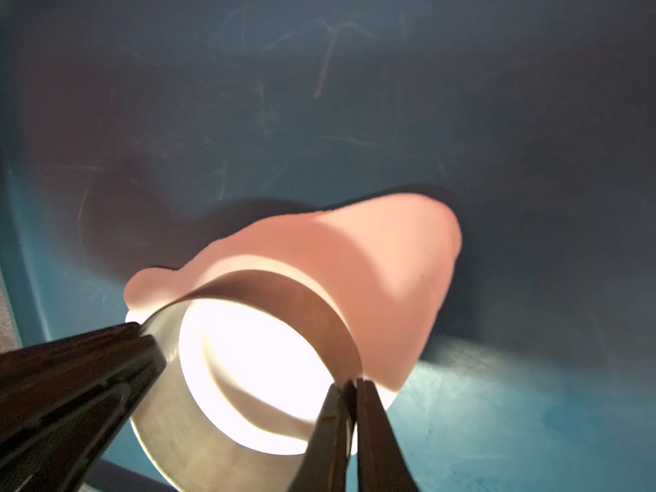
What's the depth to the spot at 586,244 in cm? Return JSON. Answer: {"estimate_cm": 8.0}
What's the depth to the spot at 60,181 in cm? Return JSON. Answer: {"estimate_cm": 15.1}
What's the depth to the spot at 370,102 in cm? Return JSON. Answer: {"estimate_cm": 9.2}
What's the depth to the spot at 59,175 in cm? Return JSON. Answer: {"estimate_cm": 15.0}
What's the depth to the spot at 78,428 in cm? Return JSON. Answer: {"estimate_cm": 9.1}
